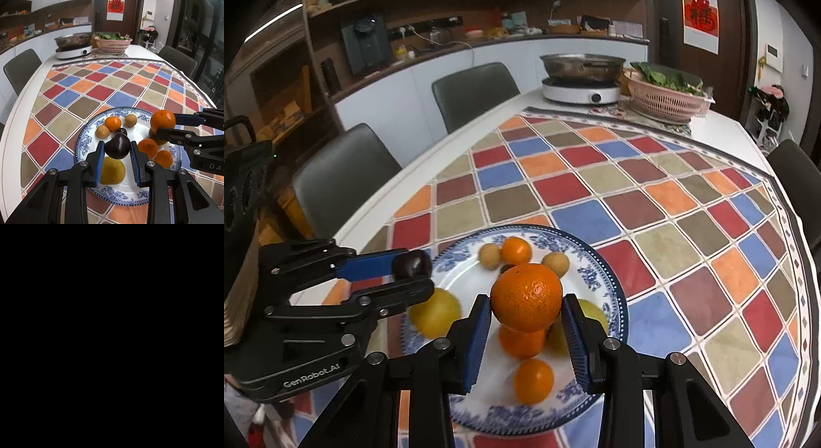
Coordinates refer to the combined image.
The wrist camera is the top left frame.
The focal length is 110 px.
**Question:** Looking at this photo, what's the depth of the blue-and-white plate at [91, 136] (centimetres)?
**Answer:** Relative to the camera, the blue-and-white plate at [91, 136] sits at a depth of 21.3 cm.

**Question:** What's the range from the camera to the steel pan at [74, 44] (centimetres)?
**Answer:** Relative to the camera, the steel pan at [74, 44] sits at a depth of 50.5 cm.

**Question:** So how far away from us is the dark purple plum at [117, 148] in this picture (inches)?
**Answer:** From the lens, the dark purple plum at [117, 148] is about 4.2 in away.

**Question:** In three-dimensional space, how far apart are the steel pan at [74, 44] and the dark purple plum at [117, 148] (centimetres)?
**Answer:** The straight-line distance between the steel pan at [74, 44] and the dark purple plum at [117, 148] is 63.6 cm.

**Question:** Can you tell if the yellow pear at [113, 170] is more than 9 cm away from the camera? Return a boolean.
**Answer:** true

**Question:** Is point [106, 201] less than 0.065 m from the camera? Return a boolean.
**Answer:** false

